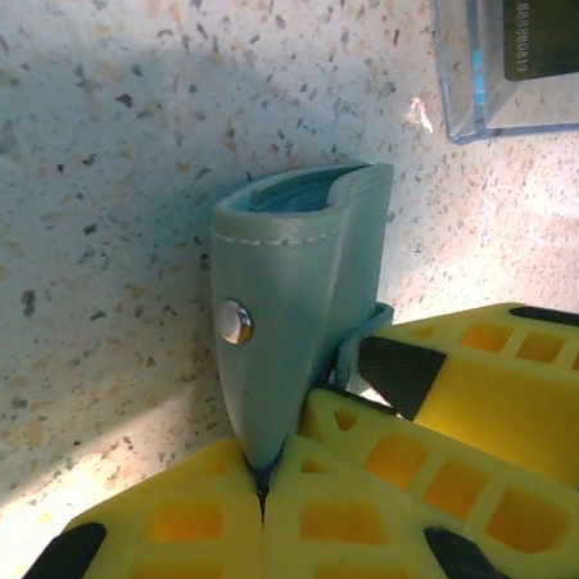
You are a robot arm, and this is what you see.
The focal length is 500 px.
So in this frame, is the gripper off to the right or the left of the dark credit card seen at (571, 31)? left
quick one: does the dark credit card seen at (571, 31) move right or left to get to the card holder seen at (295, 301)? left
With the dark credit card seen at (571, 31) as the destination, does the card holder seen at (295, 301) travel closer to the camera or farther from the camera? farther
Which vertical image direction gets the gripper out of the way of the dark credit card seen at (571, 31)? down
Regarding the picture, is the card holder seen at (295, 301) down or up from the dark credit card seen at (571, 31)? down
